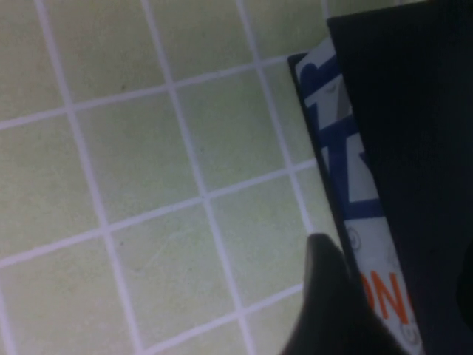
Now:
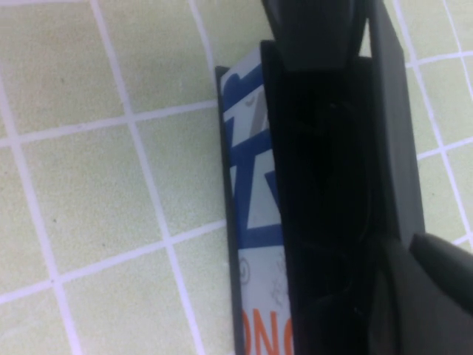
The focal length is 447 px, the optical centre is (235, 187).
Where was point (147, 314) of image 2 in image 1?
[275, 228]
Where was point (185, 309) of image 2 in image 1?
[306, 226]
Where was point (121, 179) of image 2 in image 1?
[250, 116]
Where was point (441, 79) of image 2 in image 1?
out of view
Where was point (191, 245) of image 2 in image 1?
[309, 173]
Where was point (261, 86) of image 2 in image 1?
moved
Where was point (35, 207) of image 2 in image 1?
[186, 138]
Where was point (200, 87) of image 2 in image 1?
[314, 33]
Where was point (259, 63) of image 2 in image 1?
moved
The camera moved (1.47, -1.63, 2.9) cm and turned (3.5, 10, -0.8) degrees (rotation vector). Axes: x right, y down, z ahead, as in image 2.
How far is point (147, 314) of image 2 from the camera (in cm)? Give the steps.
Same point in image 1: (275, 228)
Lens distortion: small
With the camera's turn undone = (275, 228) rotated by (-3.5, -10, 0.8) degrees = (196, 256)
Shift in y = 256 - 314 = -58 px
Pixels from centre = 256 - 187 = 69 px
Depth = (focal length * move down - pixels from centre * move ahead) / shift = (447 * (-1.63) - 69 * 2.9) / (-58) = (-728.61 - 200.1) / (-58) = -928.71 / (-58) = 16.0 cm
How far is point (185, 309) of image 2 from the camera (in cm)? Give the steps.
Same point in image 1: (306, 226)
Lens distortion: small
With the camera's turn undone = (306, 226) rotated by (-3.5, -10, 0.8) degrees = (227, 254)
Shift in y = 254 - 309 = -55 px
Pixels from centre = 254 - 187 = 67 px
Depth = (focal length * move down - pixels from centre * move ahead) / shift = (447 * (-1.63) - 67 * 2.9) / (-55) = (-728.61 - 194.3) / (-55) = -922.91 / (-55) = 16.8 cm
